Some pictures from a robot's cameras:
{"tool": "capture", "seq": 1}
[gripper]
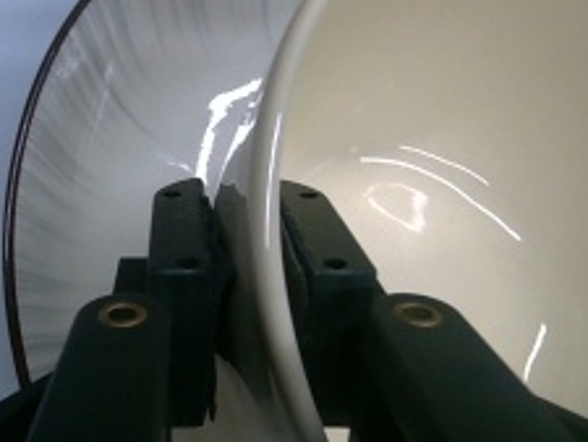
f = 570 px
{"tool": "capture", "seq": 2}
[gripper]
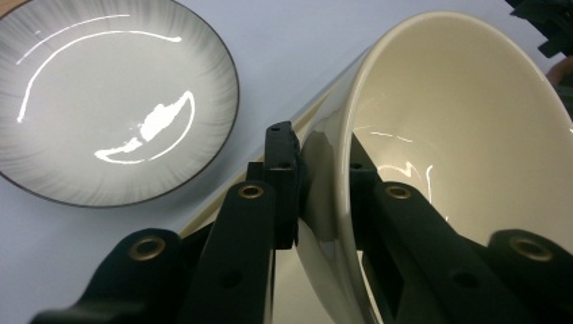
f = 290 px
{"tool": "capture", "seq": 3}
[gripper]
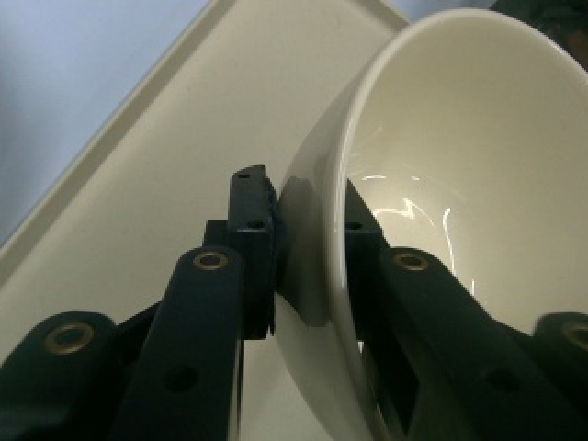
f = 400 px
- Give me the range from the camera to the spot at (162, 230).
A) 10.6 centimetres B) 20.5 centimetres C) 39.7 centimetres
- B
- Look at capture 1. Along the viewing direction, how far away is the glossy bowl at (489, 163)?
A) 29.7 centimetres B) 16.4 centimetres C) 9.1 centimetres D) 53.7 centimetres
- B
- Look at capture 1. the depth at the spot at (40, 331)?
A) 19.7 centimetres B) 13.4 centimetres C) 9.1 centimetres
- C
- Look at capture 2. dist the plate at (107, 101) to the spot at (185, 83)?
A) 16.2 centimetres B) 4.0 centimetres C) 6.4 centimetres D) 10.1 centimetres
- C
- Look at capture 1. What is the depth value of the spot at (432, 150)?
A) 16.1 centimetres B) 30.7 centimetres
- A
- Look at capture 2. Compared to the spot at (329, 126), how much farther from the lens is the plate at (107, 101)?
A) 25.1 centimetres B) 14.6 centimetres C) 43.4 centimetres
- B
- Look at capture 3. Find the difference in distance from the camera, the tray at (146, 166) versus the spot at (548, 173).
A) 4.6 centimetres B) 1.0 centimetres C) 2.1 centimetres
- A
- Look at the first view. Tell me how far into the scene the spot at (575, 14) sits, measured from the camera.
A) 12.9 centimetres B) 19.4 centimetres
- A
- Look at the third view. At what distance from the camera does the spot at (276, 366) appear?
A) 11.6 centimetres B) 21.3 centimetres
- B
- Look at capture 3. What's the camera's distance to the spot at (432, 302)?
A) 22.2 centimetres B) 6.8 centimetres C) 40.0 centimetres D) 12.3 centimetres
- B
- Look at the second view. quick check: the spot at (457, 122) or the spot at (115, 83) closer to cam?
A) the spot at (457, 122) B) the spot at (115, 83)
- A
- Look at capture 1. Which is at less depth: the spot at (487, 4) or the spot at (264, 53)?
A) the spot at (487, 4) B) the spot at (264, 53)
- A
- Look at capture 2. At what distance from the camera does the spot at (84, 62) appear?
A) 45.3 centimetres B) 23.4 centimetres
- B
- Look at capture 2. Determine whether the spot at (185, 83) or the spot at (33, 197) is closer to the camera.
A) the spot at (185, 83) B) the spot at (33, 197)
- B
